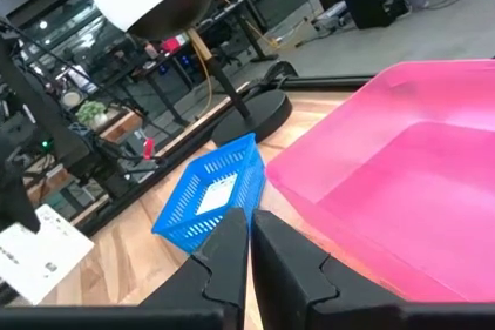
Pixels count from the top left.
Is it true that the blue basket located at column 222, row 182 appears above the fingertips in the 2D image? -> Yes.
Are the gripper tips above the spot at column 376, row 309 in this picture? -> Yes.
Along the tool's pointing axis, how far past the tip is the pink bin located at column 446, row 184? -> 194 millimeters.
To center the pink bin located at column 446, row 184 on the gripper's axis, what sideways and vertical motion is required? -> 178 millimeters to the right, 72 millimeters down.
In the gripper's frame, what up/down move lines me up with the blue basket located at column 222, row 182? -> 158 millimeters down.
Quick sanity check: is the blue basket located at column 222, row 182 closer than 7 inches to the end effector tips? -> No.
